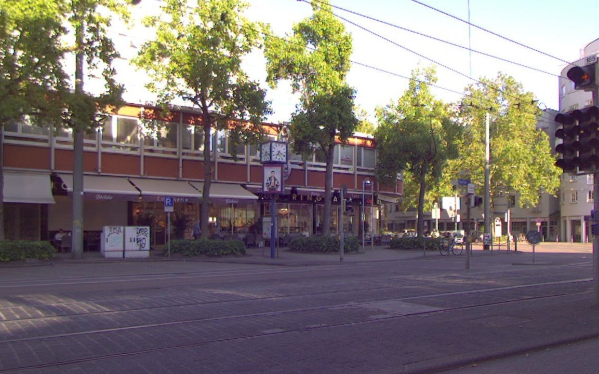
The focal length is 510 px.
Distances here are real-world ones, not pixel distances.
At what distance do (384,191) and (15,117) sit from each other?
27780 millimetres

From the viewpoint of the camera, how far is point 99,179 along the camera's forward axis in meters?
26.3

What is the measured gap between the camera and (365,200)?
40.9 m

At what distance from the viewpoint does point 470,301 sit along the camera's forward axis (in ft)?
30.6

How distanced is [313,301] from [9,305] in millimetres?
5233

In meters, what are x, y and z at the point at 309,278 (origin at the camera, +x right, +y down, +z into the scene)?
(0.26, 2.31, 13.36)

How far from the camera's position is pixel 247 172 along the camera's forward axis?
32.3 m

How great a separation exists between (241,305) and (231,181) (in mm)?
23347

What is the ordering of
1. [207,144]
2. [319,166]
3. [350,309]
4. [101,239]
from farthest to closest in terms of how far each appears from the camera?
[319,166] → [207,144] → [101,239] → [350,309]

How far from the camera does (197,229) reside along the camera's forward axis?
29.1m

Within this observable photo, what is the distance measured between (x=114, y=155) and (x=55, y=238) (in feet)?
16.7

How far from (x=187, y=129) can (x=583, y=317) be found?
25762mm

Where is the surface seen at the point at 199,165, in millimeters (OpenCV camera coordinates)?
(-5938, -1229, 30441)

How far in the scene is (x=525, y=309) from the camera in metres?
8.30

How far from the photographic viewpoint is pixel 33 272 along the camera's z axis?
55.9 feet

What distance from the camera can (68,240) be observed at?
22295 mm

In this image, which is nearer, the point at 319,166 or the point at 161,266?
the point at 161,266

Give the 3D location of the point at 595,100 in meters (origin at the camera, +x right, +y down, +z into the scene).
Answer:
(5.16, -1.44, 9.03)

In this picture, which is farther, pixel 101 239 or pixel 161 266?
pixel 101 239

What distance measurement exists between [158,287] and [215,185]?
18.7 m

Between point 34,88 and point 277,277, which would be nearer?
point 277,277

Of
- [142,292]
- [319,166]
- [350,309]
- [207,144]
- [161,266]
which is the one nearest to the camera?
[350,309]

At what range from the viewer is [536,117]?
78663 millimetres
